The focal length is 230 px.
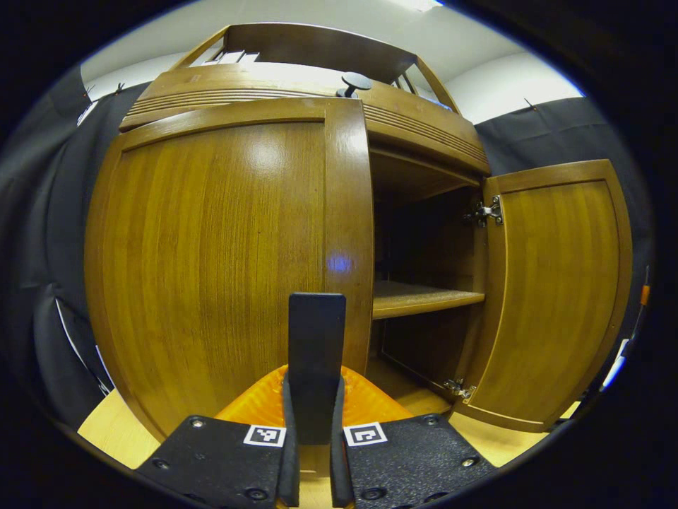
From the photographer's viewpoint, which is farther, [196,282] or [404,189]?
[404,189]

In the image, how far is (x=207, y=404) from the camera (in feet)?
0.449

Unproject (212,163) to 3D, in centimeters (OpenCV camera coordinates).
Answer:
(-9.6, -8.2, 14.3)

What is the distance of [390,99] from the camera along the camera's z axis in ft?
0.817

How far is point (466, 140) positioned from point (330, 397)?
0.435 metres

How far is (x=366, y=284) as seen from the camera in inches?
5.91

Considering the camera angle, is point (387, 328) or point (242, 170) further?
point (387, 328)

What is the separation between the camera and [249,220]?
149 mm

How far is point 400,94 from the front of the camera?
0.259 meters

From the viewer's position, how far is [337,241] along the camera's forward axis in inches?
5.95

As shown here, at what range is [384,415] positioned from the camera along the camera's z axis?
0.071 meters

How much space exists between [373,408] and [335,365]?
1.27 inches

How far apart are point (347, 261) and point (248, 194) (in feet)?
0.295

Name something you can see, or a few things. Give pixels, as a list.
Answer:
- wooden shoe cabinet [285,78]
- shelf [420,296]

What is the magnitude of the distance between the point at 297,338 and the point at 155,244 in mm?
139

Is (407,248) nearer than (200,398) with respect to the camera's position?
No

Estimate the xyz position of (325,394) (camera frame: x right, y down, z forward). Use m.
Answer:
(-0.004, 0.082, 0.096)

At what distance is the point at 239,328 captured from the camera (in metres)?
0.146
